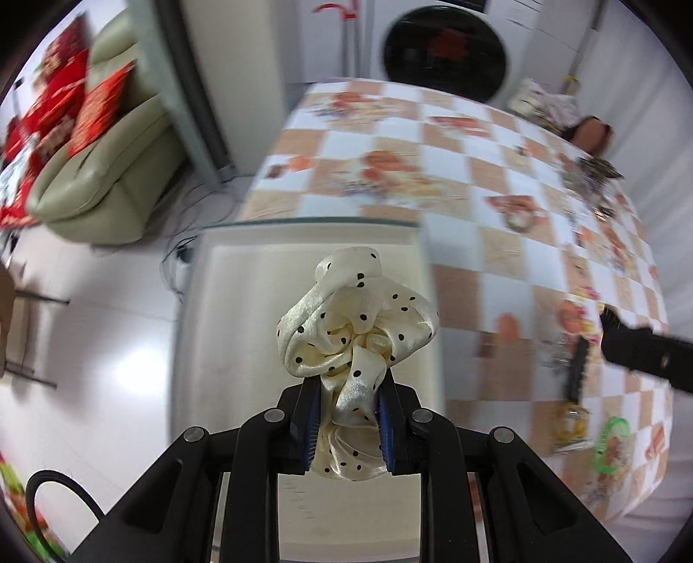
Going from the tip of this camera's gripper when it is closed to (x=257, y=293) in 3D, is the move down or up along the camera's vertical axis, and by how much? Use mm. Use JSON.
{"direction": "up", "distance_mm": 37}

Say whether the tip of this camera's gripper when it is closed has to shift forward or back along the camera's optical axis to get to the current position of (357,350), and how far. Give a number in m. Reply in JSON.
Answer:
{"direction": "back", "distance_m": 0.037}

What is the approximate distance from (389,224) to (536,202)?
25.0cm

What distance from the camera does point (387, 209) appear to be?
27.8cm

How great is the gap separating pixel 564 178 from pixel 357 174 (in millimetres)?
377

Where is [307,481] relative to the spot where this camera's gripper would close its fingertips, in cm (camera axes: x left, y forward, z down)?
(3.4, 4.6, 11.5)

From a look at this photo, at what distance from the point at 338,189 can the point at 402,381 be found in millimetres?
214

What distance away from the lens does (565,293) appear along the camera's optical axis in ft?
0.815

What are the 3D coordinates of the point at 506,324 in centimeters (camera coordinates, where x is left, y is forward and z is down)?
(-15.7, 23.4, 2.9)

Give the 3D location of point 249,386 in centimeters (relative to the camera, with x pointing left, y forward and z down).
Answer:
(8.4, 20.4, 7.6)

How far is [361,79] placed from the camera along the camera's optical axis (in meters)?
0.393

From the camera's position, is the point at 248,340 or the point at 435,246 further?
the point at 435,246

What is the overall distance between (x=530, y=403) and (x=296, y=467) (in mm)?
247

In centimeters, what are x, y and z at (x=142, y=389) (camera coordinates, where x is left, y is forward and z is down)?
(74.5, 70.4, 33.4)

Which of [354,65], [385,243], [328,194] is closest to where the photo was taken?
[385,243]

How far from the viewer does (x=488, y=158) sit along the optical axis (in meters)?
0.322

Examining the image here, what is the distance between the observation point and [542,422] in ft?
0.646

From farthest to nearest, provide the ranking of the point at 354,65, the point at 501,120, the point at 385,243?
the point at 354,65
the point at 501,120
the point at 385,243

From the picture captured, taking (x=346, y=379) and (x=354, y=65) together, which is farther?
(x=354, y=65)

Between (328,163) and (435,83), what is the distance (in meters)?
0.860

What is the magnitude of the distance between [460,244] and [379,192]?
0.348 ft

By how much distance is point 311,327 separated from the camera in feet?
0.287

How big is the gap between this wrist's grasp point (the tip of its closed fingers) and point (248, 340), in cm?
12.4

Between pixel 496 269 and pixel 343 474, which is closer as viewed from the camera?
pixel 343 474

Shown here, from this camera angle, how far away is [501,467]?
49 mm

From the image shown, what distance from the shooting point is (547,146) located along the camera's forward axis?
35.2 cm

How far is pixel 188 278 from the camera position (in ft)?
0.681
